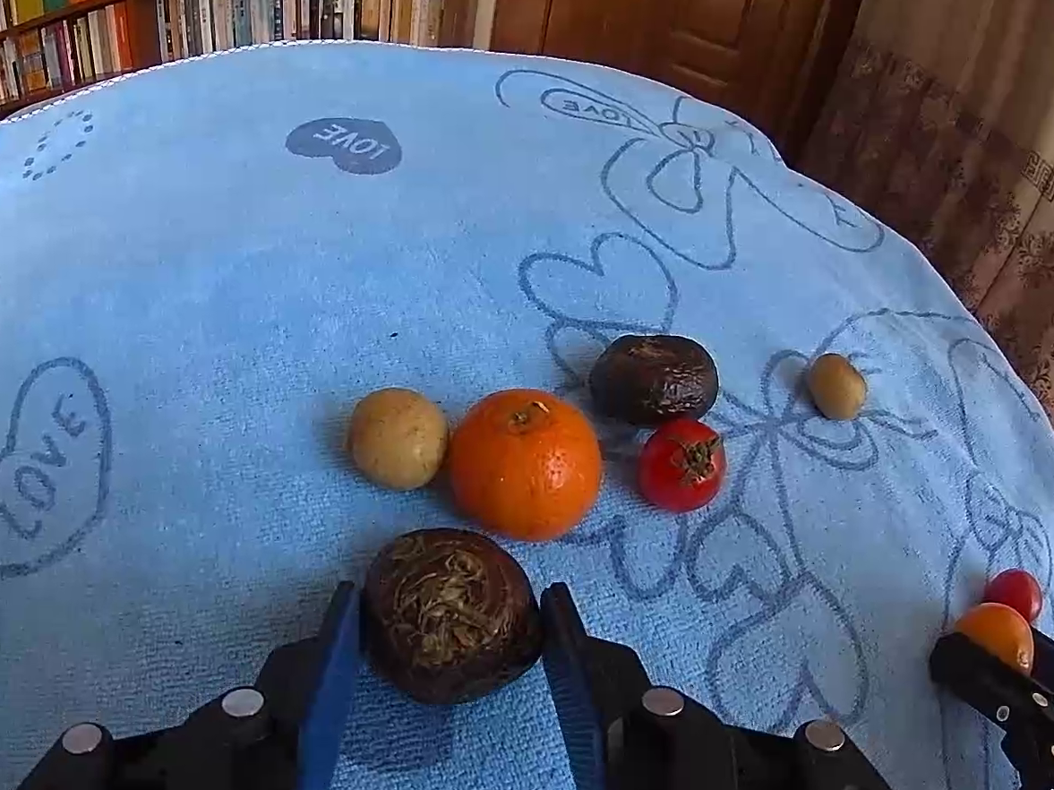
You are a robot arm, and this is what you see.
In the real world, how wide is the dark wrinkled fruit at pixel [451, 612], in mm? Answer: I'd say 36 mm.
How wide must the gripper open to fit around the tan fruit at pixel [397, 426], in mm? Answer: Somewhere near 25 mm.
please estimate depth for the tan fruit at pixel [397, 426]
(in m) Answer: It's 0.135 m away.
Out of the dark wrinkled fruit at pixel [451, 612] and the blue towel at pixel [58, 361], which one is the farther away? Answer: The blue towel is the more distant one.
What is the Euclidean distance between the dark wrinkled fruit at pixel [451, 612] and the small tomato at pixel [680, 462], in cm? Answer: 7.6 cm or so.
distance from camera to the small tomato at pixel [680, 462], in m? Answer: About 0.139 m from the camera.
